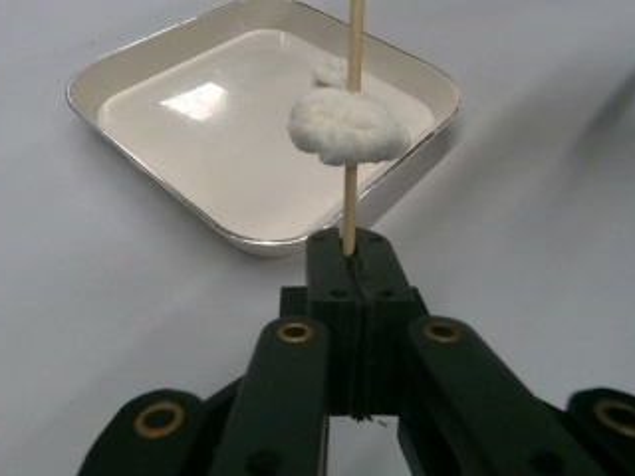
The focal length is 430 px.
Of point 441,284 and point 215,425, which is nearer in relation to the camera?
point 215,425

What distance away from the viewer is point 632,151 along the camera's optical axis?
0.229m

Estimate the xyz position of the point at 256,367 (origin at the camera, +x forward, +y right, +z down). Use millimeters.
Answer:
(64, -9, 19)

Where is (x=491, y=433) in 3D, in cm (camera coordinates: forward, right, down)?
(5.1, 2.0, 2.3)

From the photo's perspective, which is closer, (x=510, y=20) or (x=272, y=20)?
(x=272, y=20)

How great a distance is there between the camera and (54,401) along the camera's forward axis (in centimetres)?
13.0

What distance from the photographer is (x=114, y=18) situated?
0.877 feet

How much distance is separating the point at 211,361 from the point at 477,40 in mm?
264

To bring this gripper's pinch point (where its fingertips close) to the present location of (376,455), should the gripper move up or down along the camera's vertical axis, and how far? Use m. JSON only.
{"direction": "down", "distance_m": 0.058}

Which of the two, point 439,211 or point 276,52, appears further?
point 276,52

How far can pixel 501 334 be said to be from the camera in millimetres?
158

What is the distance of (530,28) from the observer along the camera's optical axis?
303 mm

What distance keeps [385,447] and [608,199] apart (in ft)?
0.523

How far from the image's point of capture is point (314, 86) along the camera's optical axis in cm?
23.7

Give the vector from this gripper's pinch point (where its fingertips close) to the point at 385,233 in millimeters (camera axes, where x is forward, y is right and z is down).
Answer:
(68, 23, -10)

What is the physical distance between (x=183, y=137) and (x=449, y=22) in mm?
207

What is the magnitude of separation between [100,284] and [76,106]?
3.52 inches

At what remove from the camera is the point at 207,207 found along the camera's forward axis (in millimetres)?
180

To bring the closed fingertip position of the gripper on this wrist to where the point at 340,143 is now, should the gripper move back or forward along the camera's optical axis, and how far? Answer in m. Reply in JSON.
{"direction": "back", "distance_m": 0.022}

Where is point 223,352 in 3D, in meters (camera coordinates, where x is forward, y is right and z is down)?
(0.145, -0.032, 0.039)

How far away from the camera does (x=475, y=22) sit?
301 millimetres

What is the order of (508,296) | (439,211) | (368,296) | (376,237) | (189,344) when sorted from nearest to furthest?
(368,296)
(376,237)
(189,344)
(508,296)
(439,211)

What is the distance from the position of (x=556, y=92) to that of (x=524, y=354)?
17.6 centimetres

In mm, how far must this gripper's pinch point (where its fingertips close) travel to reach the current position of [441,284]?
71

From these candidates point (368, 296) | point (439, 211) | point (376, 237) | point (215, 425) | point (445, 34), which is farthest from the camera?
point (445, 34)

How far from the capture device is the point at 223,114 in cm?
21.7

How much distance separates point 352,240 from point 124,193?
0.407 feet
